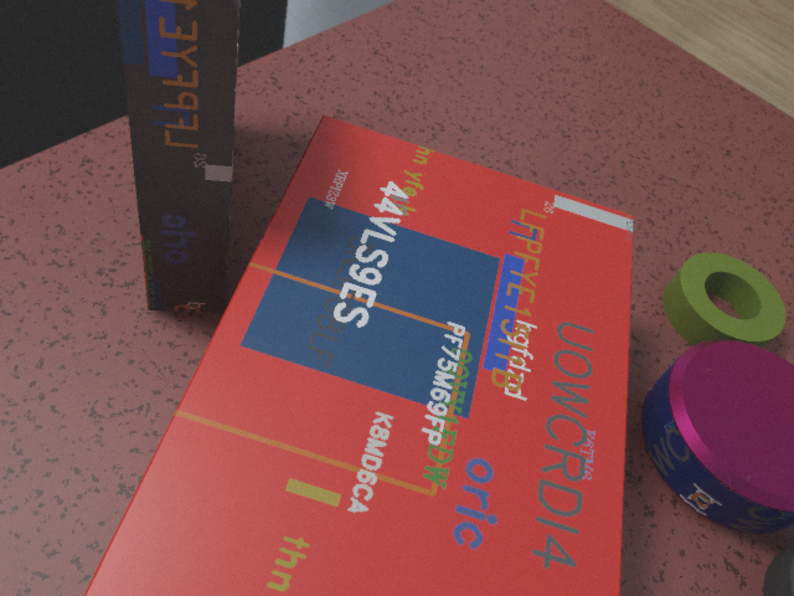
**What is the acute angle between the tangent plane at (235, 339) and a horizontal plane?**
0°

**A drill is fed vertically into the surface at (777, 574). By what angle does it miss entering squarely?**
90°

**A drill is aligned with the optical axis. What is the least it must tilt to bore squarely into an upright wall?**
51°

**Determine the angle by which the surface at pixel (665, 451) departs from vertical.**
0°

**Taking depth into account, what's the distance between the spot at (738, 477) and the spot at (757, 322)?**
0.11 m

